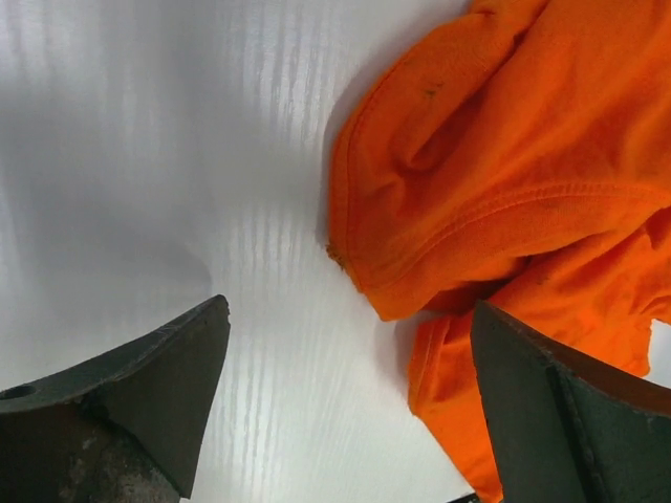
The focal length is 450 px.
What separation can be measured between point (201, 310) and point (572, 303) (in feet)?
0.508

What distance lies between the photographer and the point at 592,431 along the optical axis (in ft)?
0.241

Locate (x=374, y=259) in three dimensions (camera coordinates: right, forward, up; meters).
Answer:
(0.014, 0.164, -0.003)

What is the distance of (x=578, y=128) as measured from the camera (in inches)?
6.47

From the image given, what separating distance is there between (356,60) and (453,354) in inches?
4.94

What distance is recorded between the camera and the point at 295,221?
6.20 inches

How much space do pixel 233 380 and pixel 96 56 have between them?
0.396 feet

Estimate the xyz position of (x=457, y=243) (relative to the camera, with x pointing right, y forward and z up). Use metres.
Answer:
(0.045, 0.164, 0.003)

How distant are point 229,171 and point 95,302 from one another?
5.8cm

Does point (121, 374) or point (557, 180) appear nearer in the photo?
point (121, 374)

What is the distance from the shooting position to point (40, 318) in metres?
0.137

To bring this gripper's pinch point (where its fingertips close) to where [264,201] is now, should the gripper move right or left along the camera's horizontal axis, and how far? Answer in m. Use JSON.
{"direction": "left", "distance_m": 0.027}

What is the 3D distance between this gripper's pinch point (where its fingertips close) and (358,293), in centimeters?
3.6

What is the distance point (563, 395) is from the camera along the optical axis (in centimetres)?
8.3

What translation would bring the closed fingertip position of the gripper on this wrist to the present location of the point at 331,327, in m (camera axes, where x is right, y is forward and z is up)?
(-0.006, 0.038, -0.013)

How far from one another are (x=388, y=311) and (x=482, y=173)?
0.211ft

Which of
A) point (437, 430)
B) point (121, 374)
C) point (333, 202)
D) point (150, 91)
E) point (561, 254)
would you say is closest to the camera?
point (121, 374)

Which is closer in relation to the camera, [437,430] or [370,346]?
[370,346]

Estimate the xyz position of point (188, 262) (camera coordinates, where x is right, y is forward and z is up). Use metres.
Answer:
(-0.048, 0.148, -0.004)

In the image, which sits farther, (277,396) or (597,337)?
(597,337)

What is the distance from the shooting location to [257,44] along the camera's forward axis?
0.126 m

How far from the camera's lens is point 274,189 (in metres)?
0.149

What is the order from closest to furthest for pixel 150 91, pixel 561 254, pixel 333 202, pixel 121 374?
pixel 121 374 < pixel 150 91 < pixel 333 202 < pixel 561 254

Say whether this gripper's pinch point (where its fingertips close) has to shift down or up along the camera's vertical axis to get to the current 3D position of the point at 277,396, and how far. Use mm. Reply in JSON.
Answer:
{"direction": "down", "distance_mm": 43}

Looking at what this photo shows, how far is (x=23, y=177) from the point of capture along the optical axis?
0.119 meters

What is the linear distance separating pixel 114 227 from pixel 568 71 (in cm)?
15.7

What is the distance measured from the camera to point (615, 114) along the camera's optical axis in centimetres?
16.9
